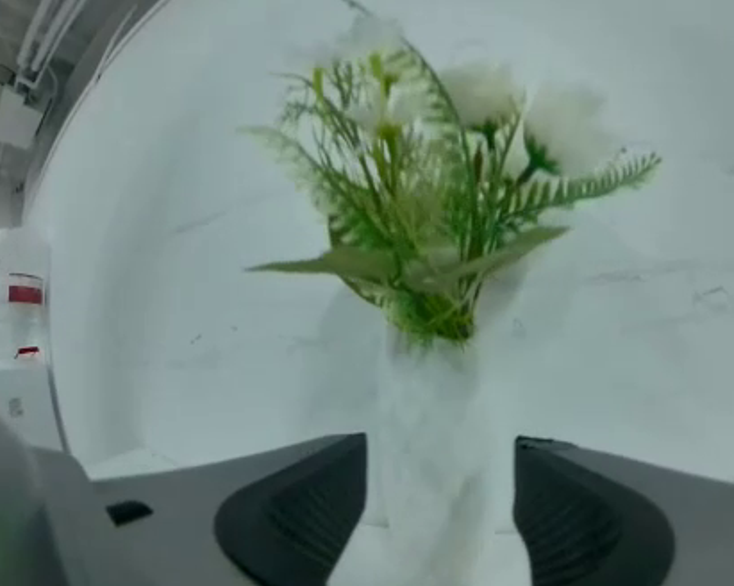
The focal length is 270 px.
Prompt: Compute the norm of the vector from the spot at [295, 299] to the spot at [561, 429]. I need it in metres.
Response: 0.261 metres

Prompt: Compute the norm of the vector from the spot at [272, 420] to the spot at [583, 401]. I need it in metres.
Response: 0.288 metres

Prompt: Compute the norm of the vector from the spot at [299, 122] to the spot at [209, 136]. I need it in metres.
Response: 0.176 metres

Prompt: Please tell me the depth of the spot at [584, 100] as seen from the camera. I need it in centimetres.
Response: 17.0 centimetres

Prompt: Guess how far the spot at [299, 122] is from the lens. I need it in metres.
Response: 0.295 metres

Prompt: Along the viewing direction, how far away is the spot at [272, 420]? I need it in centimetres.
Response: 26.4 centimetres

